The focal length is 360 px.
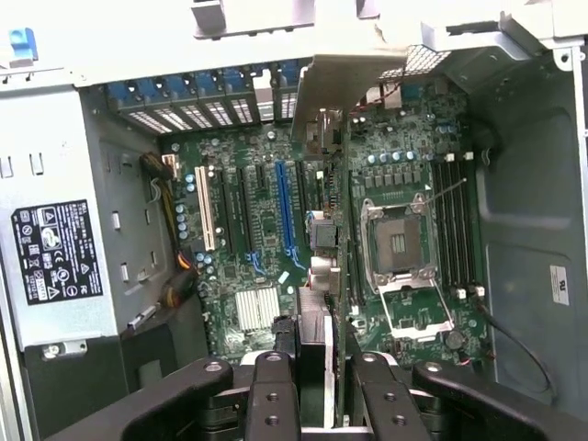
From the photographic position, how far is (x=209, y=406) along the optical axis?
0.094 meters

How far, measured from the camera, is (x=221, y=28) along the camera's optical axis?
0.383 metres

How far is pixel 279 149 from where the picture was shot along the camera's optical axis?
379 mm

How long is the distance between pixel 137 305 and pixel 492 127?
35.8 cm

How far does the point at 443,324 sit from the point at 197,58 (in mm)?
312

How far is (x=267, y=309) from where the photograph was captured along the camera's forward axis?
15.07 inches

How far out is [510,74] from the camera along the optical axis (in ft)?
0.918

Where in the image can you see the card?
(338,276)

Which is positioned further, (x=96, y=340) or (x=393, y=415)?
(x=96, y=340)

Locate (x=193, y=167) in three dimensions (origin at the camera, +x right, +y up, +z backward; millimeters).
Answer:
(-104, 60, -377)

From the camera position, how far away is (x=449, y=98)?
382 mm

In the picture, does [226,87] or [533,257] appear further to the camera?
[533,257]

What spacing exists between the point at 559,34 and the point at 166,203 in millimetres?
342

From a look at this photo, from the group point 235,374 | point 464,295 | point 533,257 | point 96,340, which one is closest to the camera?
point 235,374

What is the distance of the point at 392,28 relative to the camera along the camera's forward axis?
0.229m

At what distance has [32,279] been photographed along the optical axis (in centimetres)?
23.6

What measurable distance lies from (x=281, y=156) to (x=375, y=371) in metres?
0.302

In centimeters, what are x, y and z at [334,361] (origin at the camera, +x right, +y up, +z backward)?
(1.4, -4.5, -11.8)
